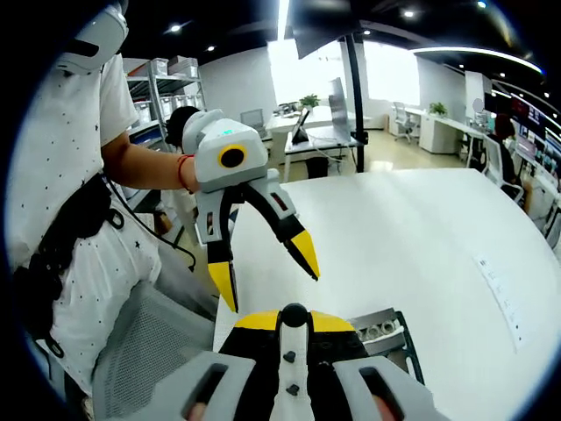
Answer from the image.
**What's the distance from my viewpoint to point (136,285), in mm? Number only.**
196

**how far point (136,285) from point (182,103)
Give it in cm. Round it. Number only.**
255

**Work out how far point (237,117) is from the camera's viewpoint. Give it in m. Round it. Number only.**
3.65

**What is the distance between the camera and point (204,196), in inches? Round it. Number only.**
7

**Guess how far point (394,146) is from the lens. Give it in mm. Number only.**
2913

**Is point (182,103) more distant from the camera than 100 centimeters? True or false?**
True.

